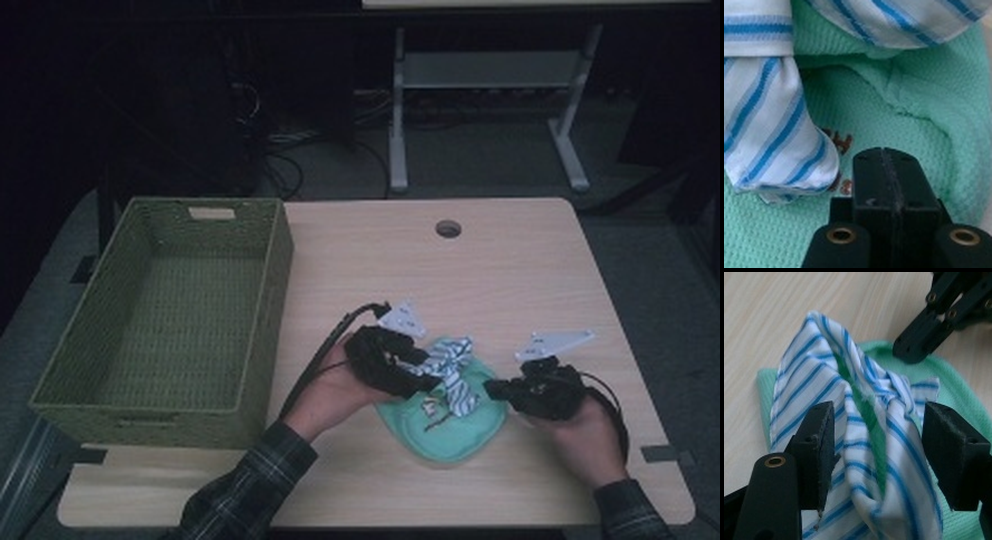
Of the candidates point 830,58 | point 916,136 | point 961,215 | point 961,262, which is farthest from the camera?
point 830,58

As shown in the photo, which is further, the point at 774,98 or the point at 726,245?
the point at 726,245

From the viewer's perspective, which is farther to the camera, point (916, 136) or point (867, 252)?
point (916, 136)

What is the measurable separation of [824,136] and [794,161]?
1.8 centimetres

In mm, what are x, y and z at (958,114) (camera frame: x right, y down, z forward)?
(35, -7, 128)

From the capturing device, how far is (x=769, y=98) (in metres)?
0.104

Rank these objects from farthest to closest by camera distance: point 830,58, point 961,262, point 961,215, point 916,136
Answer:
point 830,58 → point 916,136 → point 961,215 → point 961,262

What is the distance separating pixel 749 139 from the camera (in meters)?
0.109

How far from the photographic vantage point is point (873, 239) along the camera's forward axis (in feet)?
0.235

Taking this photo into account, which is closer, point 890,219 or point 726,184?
point 890,219

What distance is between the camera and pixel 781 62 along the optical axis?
4.06 inches

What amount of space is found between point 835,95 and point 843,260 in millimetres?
98

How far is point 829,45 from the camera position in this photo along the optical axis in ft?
0.412

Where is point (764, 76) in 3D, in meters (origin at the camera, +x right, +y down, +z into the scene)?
(-0.027, -0.016, 0.103)

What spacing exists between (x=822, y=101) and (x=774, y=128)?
45mm

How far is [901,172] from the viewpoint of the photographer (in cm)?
8.5

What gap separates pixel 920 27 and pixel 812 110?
57 mm

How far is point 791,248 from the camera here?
12.0 cm

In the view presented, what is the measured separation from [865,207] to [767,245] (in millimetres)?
67

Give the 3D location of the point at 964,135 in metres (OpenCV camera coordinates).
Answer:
(0.034, 0.000, 0.117)

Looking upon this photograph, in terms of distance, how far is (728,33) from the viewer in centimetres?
9.9

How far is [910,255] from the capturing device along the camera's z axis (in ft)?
0.234

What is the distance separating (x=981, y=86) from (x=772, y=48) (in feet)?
0.274
